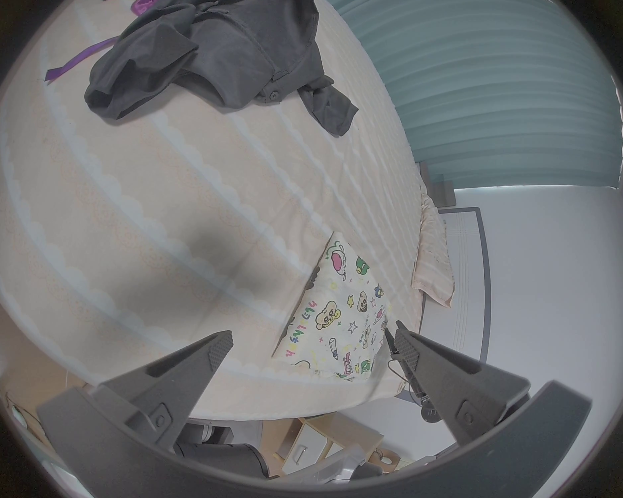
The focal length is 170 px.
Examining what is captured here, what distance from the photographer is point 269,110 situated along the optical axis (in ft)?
0.666

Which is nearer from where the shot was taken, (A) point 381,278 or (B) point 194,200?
(B) point 194,200

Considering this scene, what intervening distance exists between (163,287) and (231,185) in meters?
0.122

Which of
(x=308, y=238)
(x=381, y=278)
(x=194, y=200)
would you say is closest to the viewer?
(x=194, y=200)

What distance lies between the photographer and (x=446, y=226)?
116.9 cm

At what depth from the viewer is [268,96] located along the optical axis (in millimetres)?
179

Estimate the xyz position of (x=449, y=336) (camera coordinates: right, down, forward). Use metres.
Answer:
(0.798, 0.506, 0.765)

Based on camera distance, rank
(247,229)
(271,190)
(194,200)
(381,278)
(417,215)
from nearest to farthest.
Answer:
(194,200), (247,229), (271,190), (381,278), (417,215)

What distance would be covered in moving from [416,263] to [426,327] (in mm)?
445

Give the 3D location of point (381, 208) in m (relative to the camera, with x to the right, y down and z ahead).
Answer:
(0.198, -0.116, 0.465)

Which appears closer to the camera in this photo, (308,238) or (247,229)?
(247,229)

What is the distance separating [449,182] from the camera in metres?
1.342

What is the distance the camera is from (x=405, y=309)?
0.682 metres

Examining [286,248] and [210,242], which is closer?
[210,242]

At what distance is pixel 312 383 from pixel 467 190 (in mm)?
1942

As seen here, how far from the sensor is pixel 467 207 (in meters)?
1.146

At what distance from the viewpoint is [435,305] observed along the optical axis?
917 millimetres

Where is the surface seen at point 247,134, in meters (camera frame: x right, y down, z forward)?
(-0.079, -0.141, 0.182)

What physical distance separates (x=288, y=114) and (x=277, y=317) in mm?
298

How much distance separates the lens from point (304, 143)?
251mm

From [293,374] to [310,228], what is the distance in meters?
0.226

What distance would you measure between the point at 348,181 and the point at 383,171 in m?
0.245

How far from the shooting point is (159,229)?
0.399 ft
